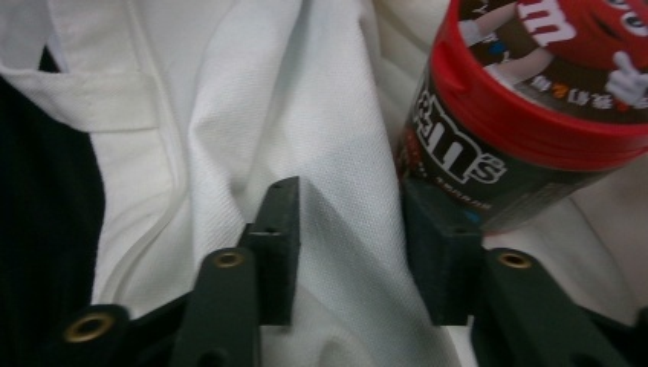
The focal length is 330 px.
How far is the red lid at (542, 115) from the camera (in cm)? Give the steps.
Real size ≈ 5.3 cm
Edges: (435, 47), (619, 165)
Size in pixels = √((619 − 435)² + (165 − 47)²) = 219 px
Depth = focal length × real size ÷ size in pixels = 330 × 5.3 ÷ 219 = 8.0 cm
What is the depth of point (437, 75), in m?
0.09
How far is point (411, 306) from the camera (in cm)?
8.8
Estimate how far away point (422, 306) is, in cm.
8.7
